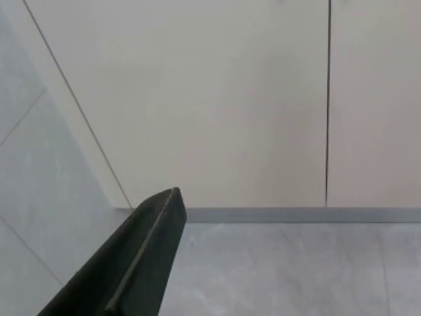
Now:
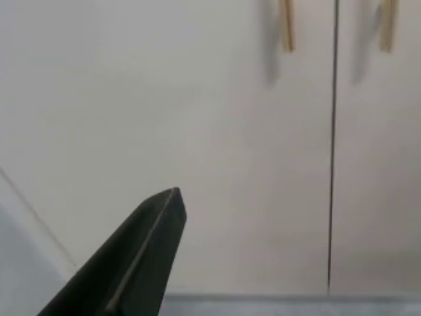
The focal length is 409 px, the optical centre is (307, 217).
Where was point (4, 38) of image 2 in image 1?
out of view
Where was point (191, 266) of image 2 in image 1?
[212, 173]
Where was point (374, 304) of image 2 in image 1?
[365, 225]
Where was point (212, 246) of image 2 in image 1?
[231, 151]
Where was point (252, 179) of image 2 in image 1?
[266, 84]
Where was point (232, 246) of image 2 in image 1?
[248, 151]
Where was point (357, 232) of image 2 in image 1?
[349, 137]
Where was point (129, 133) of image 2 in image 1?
[175, 40]
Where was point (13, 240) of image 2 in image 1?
[71, 143]
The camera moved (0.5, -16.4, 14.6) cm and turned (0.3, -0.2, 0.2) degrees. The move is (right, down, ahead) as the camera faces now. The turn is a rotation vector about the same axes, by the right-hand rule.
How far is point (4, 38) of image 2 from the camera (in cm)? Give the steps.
Match in image 1: out of view, so can't triangulate
Estimated depth ≈ 36.3 cm
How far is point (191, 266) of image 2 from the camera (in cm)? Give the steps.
Match in image 1: (212, 173)
Lens distortion: small
Corrected for the turn = (212, 173) rotated by (-0.3, 0.2, -0.2) degrees = (213, 176)
Parallax in y = 176 - 266 = -90 px
Pixels from centre = 176 - 217 = -41 px
Depth = (focal length × move down - pixels from centre × move ahead) / parallax = (409 × (-16.4) - (-41) × 14.6) / (-90) = (-6707.6 - (-598.6)) / (-90) = -6109 / (-90) = 67.9 cm
